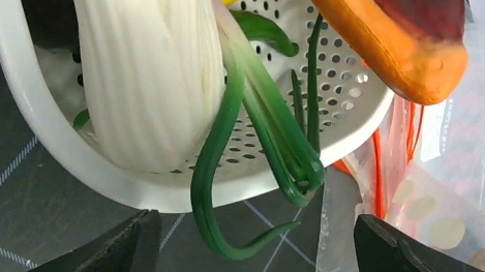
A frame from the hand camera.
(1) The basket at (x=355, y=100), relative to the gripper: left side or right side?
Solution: right
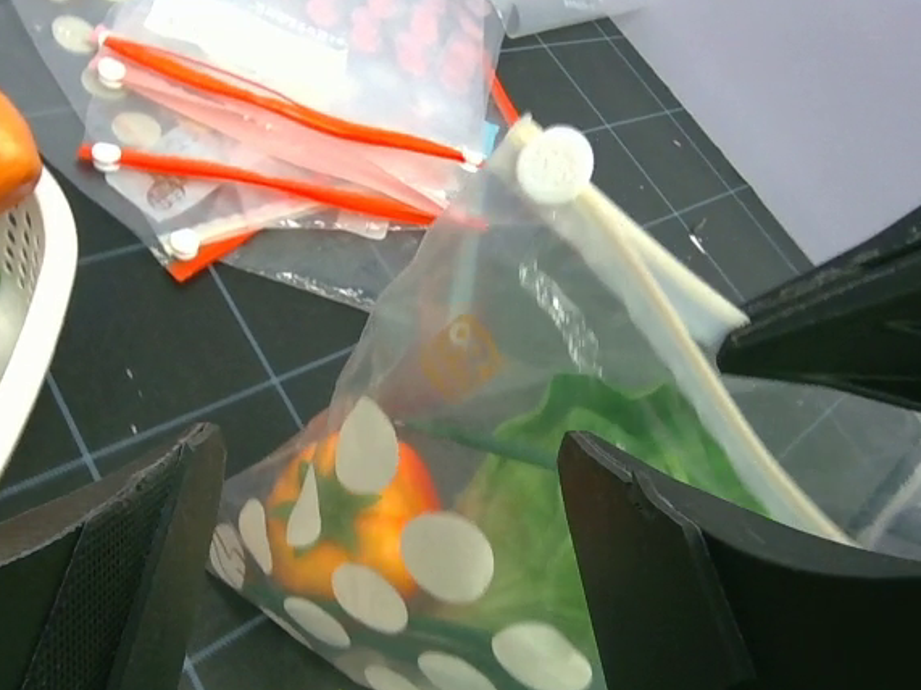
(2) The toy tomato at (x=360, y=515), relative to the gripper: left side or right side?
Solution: left
